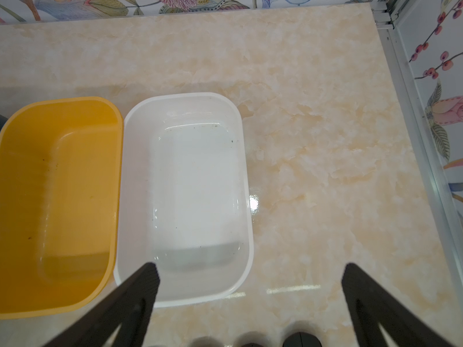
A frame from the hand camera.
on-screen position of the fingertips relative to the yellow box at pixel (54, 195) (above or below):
below
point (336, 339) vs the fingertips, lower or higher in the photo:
lower
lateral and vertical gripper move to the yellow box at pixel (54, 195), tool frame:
left: 30.4 centimeters / down: 8.2 centimeters
